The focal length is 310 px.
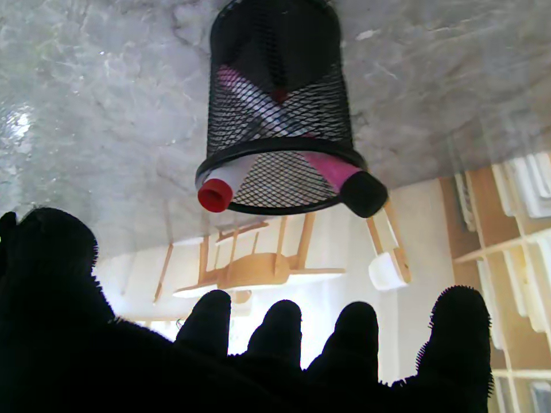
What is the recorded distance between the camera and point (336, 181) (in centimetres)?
14.1

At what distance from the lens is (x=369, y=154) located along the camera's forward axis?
0.342m

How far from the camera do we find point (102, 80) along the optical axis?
0.222 metres

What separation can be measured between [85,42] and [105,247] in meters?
0.679

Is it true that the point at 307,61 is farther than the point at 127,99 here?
No

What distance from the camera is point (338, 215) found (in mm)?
483

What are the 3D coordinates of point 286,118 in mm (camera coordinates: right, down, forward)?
(5, -42, 152)

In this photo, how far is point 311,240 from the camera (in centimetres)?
49.1

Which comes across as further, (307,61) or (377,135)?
(377,135)

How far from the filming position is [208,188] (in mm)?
134

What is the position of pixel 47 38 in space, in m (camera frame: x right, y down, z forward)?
(-0.140, -0.103, 0.186)

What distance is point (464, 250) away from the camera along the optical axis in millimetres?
355

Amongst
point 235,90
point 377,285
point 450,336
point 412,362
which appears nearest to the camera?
point 450,336

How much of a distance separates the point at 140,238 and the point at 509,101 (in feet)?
2.168

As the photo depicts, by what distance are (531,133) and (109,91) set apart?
383mm

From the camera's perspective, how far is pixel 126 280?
2.704ft

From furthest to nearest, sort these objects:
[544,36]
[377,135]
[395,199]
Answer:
[395,199] > [377,135] > [544,36]

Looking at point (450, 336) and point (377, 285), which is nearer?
point (450, 336)

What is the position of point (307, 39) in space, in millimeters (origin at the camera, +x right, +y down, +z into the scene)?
(17, -89, 169)

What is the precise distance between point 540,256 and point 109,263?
38.63 inches

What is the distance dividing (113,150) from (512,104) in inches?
14.47

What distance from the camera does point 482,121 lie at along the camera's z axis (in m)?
0.290

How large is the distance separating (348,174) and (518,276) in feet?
0.936
